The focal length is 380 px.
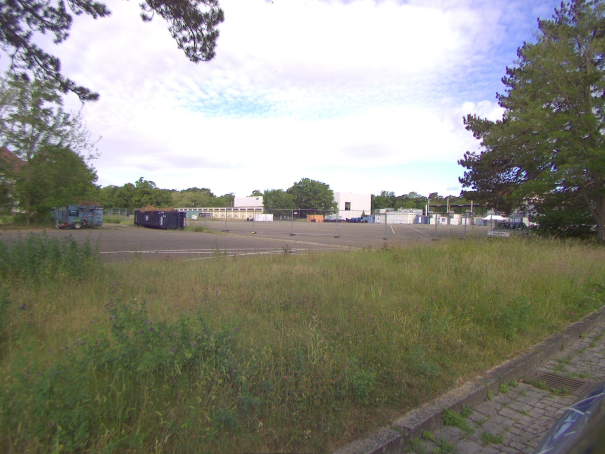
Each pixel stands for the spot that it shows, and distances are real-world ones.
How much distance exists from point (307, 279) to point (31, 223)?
2505 cm

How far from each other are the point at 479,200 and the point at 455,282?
27.4 m

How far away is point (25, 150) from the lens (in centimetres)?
2398

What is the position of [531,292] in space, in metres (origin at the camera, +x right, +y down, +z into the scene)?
(3.93, 1.08, 6.76)

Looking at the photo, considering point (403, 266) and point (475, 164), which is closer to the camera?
point (403, 266)

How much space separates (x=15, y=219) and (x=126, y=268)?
2176 cm

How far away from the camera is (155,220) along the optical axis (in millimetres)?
32298

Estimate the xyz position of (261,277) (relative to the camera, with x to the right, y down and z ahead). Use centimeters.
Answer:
(-73, 87, 669)

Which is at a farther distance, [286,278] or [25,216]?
[25,216]

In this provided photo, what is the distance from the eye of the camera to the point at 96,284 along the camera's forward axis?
5.36 metres

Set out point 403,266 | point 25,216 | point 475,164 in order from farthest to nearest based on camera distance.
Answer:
point 475,164 → point 25,216 → point 403,266

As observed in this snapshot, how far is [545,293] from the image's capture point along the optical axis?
6.87m

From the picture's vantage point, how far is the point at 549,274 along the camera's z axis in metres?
7.48

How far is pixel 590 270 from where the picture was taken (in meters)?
8.44

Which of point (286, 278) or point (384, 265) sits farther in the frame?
point (384, 265)

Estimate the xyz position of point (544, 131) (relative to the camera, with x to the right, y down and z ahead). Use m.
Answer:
(16.26, -6.18, 26.38)

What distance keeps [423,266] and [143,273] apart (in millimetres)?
6062

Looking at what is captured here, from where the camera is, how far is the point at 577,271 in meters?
8.01

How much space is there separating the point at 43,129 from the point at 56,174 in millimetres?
3743

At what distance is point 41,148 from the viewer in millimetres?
21941

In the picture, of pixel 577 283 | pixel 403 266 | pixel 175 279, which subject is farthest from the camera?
pixel 403 266

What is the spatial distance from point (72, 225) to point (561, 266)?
90.8 ft

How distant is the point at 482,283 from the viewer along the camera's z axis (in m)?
6.48
